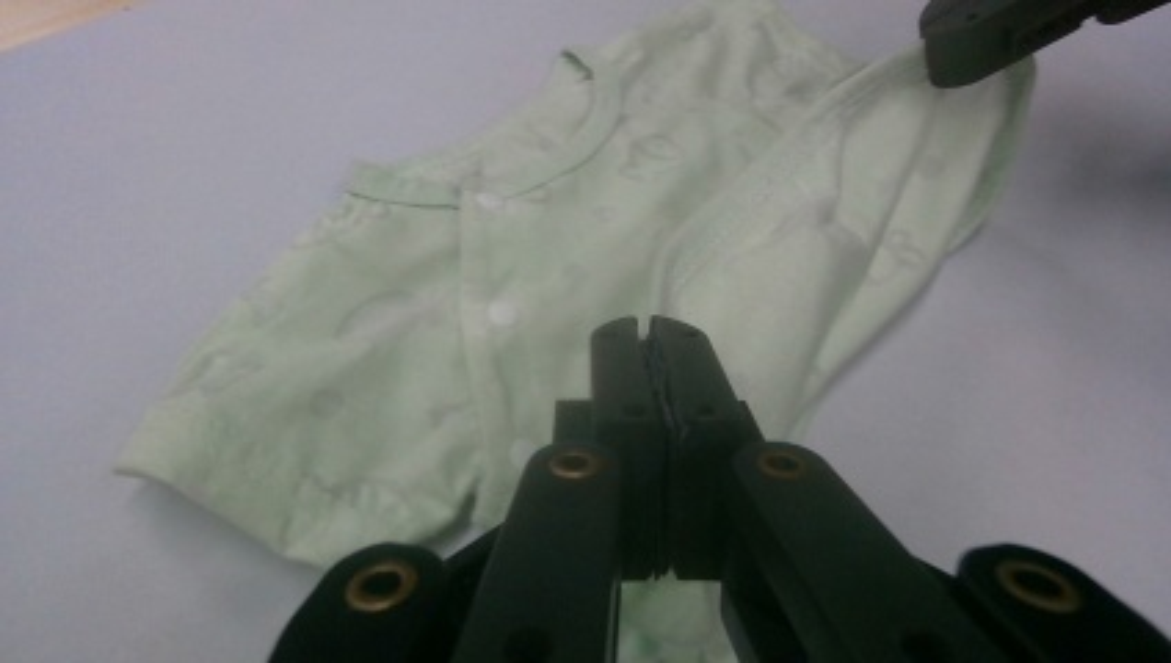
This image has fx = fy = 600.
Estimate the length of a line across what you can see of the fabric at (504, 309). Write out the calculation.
Actual span ≈ 27.5 cm
Edges: (125, 451), (1021, 117)
Span in the image = √((1021 − 125)² + (451 − 117)²) = 956 px
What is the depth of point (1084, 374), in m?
0.19
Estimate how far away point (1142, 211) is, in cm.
23.5
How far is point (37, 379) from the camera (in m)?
0.16
